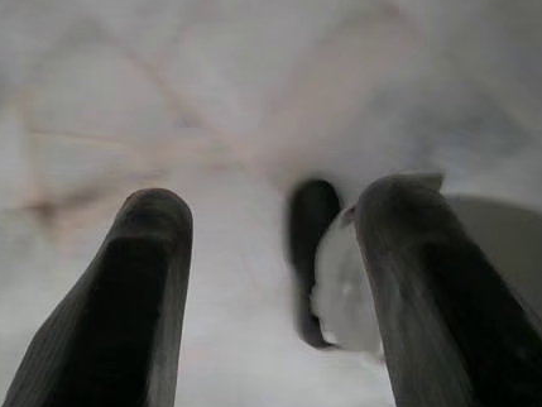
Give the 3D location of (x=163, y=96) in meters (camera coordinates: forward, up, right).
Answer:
(0.605, 0.128, -0.128)

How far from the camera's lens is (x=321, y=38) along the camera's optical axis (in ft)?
2.049

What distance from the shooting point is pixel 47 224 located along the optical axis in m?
0.620

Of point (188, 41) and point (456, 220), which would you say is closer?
point (456, 220)

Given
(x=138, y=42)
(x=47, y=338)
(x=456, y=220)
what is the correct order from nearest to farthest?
1. (x=47, y=338)
2. (x=456, y=220)
3. (x=138, y=42)

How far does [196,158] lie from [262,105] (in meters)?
0.101

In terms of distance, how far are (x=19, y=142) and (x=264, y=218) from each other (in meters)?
0.322

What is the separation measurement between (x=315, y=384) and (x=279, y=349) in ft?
0.205

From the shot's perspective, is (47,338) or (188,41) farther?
(188,41)

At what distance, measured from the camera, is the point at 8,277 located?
63.9 centimetres

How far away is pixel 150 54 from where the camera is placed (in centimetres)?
60.2

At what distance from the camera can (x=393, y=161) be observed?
62.4 cm

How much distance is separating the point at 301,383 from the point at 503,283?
0.603 m

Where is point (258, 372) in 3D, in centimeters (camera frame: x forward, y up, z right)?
(63.2, -20.4, -1.6)

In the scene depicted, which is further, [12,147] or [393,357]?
[12,147]

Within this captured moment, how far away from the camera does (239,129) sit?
0.613 m

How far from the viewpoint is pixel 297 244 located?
611 mm

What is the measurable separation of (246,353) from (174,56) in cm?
36.8

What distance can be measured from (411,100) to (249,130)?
0.203 meters

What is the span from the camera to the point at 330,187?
608 mm

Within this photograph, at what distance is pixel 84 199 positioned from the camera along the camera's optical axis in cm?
61.0

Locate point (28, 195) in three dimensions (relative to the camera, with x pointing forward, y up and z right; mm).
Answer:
(624, 10, -302)

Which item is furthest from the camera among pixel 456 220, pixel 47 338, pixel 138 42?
pixel 138 42
